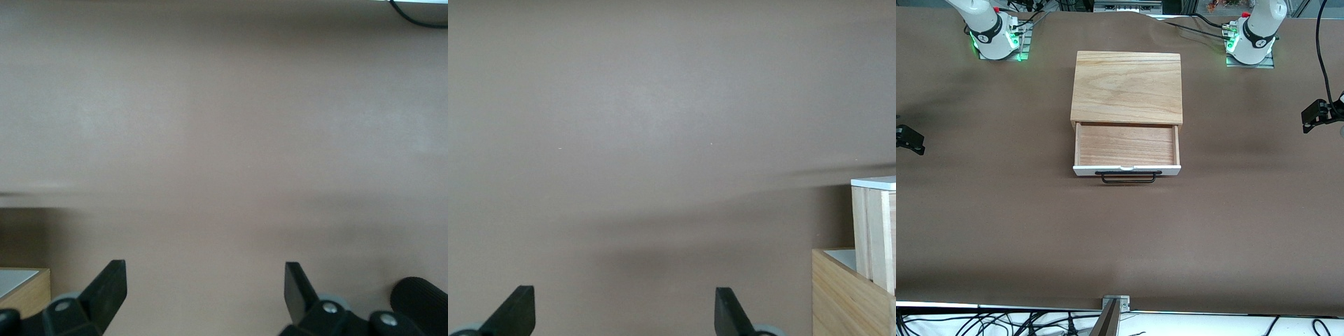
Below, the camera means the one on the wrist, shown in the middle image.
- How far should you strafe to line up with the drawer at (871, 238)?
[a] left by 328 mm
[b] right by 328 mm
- b
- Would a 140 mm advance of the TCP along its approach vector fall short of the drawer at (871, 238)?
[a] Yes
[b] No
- a
